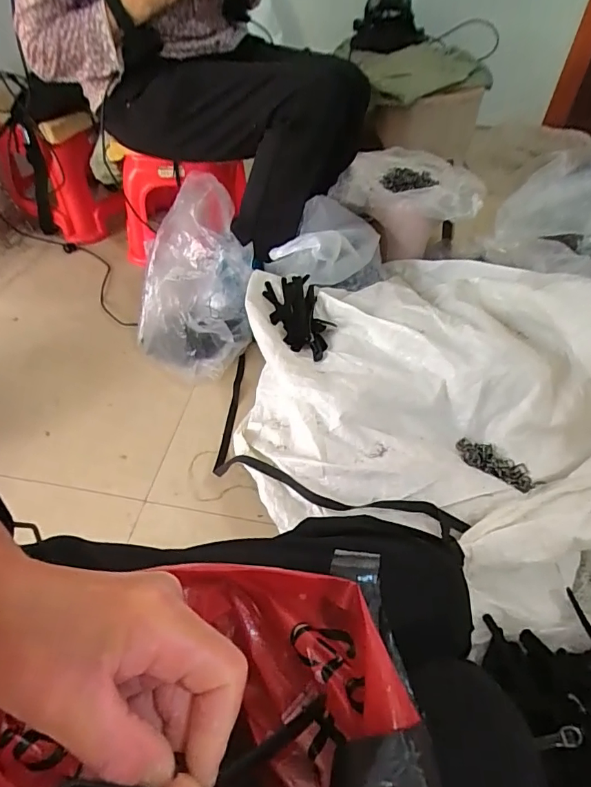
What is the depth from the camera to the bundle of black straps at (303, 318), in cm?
81.2
